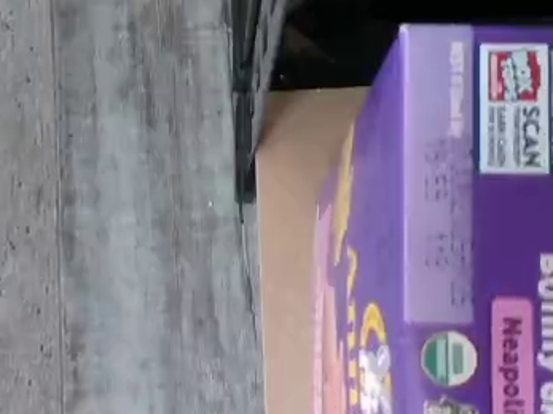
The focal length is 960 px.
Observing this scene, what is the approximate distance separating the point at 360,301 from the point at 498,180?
2.13 inches

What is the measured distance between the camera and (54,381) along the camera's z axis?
0.434 metres

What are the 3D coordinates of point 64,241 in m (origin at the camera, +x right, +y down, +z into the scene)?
(-0.100, 0.016, 0.447)

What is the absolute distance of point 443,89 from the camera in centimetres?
18.5

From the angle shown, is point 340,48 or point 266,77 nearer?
point 266,77

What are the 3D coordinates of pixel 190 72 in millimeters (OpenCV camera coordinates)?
(-42, -66, 469)

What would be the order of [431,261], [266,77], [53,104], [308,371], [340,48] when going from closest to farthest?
[431,261] → [266,77] → [340,48] → [308,371] → [53,104]

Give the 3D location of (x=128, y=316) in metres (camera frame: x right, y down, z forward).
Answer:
(-0.069, 0.051, 0.443)

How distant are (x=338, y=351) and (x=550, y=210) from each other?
90 mm

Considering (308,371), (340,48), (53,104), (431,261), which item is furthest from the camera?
(53,104)

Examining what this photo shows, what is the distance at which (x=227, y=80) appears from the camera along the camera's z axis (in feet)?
1.542

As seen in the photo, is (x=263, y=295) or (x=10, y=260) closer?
(x=263, y=295)

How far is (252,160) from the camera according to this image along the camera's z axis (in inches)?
15.87

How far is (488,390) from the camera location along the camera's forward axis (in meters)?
0.175

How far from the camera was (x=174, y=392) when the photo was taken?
0.438 metres

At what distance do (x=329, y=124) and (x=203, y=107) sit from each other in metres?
0.094

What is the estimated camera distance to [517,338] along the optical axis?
6.95 inches

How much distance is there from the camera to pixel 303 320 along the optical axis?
1.230 ft

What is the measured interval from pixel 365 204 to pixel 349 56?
14.2 cm

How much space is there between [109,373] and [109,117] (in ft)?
0.403

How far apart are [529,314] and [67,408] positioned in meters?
0.300

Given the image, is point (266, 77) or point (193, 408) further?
point (193, 408)

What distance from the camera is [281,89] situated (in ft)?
1.291
